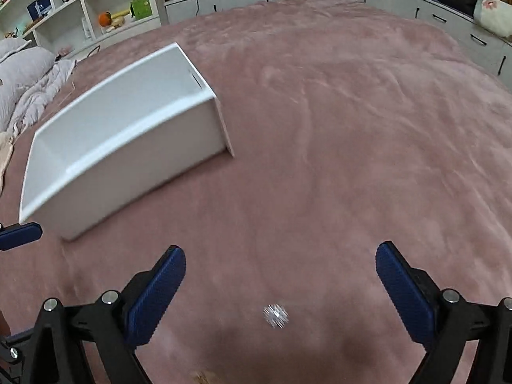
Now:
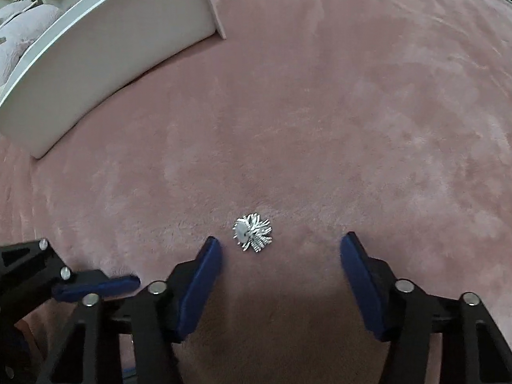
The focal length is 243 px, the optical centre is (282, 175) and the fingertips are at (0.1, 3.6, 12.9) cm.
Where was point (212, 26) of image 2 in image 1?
[223, 144]
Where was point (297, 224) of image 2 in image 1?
[303, 311]
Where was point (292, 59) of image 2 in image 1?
[288, 188]
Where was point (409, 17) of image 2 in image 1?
[379, 125]
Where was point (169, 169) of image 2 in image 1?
[214, 276]
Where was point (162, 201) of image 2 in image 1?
[213, 298]
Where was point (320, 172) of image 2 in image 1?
[314, 279]
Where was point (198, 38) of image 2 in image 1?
[212, 154]
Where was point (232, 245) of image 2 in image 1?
[264, 324]
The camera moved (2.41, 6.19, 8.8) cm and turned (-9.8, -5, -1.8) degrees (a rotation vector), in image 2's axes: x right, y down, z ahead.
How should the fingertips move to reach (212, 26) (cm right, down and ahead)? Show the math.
Match in image 1: (223, 144)
Lens distortion: too large to triangulate
Estimated depth: about 20.9 cm
Right of the camera: about -7.2 cm
Down from the camera: about -15.4 cm
Offset = (right, down, depth) - fingertips = (-7.2, -15.4, 20.9) - (0.1, 3.6, 12.9) = (-7.3, -19.0, 8.0) cm
Between the fingers? no
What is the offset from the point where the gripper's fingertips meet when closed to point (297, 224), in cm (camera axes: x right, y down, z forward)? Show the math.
Match in image 1: (303, 311)
Lens distortion: too large to triangulate
Estimated depth: about 11.9 cm
Right of the camera = (x - centre x) * depth / focal length = (297 - 282) * 11.9 / 243 = 0.7 cm
Down from the camera = (y - centre y) * depth / focal length = (224 - 175) * 11.9 / 243 = 2.4 cm
Offset = (right, down, depth) - fingertips = (0.7, 2.4, 11.9) - (0.1, 3.6, 12.9) = (0.6, -1.2, -1.0) cm
Between the fingers? maybe
